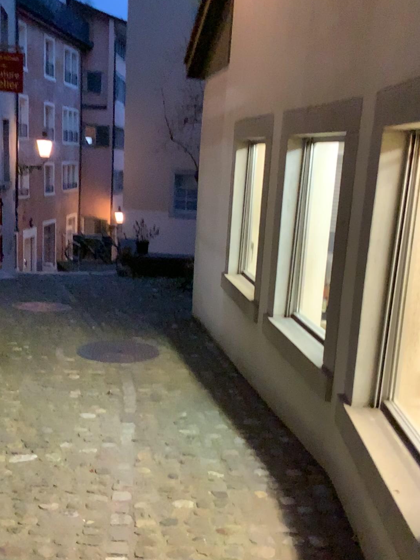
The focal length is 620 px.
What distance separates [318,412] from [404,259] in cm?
96

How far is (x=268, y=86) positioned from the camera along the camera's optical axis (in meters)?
4.21

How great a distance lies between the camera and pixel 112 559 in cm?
222

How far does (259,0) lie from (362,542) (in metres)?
3.71

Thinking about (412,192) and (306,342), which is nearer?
(412,192)

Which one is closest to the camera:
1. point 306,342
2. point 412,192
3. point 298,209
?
point 412,192

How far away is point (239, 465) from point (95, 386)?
1481 mm

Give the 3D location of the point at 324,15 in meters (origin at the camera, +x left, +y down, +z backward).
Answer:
(-0.59, -1.35, -3.16)

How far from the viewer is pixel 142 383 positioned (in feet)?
14.1

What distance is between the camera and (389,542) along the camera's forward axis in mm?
2006

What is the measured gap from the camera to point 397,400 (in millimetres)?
2438

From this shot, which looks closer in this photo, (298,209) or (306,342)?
(306,342)

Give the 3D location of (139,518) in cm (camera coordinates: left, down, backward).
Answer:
(29, 97, -251)

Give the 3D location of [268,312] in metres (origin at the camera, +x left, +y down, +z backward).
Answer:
(-0.40, 0.22, -4.18)

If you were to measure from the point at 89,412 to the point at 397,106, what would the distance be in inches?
97.6

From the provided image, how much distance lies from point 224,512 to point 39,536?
2.45ft

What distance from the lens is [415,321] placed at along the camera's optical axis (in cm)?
256

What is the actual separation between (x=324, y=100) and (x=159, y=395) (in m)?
2.13

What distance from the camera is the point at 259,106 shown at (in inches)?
174

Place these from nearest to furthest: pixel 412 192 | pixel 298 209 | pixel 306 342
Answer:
pixel 412 192 < pixel 306 342 < pixel 298 209

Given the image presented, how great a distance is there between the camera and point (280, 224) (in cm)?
410

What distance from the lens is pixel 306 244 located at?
12.4 ft
